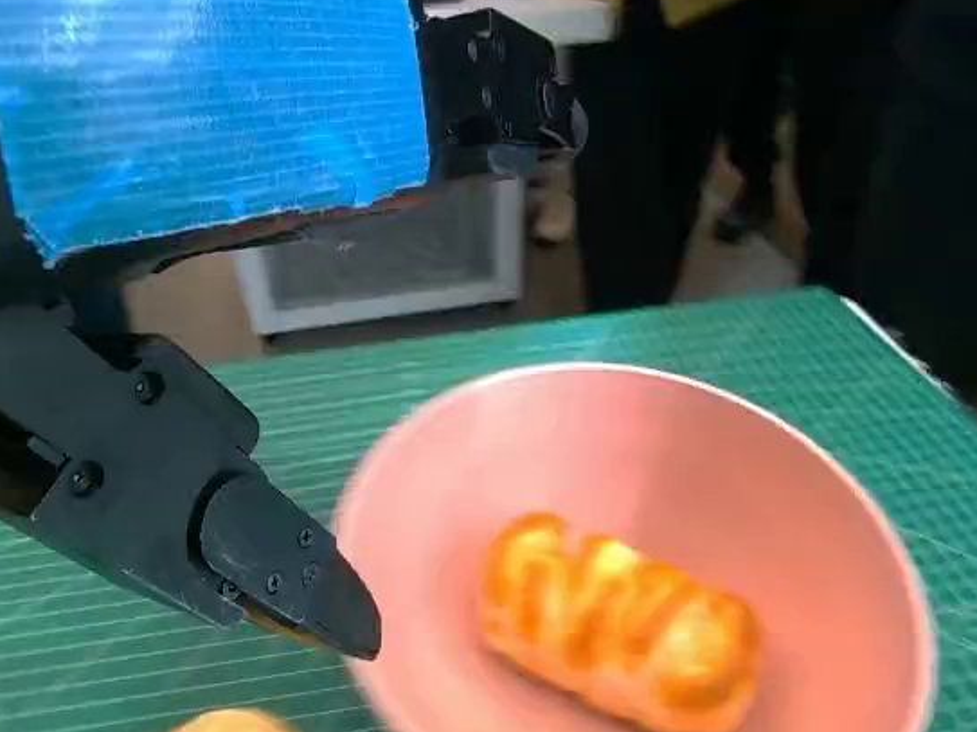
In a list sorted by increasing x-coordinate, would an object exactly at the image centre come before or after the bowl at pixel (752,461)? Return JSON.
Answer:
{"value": "before"}
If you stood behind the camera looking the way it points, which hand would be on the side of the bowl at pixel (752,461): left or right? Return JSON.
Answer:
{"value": "right"}
